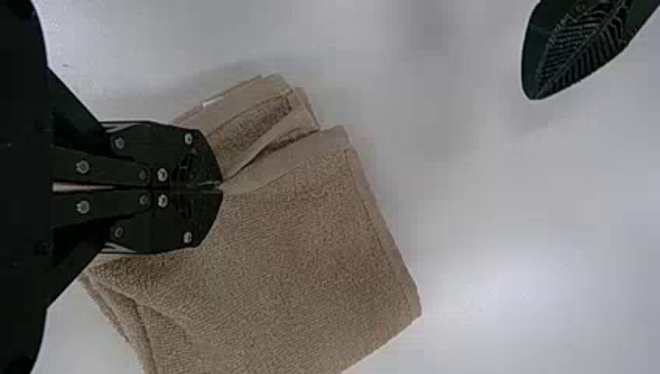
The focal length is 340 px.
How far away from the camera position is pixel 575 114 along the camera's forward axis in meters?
0.849

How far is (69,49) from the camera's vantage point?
0.639 meters

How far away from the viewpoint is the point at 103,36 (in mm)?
647

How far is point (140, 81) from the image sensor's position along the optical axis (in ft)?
2.184

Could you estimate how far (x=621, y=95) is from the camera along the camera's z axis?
86.0cm

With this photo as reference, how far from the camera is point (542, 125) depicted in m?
0.835

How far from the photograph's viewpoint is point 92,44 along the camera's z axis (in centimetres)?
64.5

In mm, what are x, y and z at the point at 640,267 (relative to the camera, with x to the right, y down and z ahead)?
(869, 232, 954)

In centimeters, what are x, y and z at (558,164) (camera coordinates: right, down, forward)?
(57.1, -5.4, 85.8)

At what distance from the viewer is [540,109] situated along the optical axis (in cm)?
83.2

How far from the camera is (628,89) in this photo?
0.861m

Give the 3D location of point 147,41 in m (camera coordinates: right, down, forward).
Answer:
(-0.370, -0.284, 0.660)
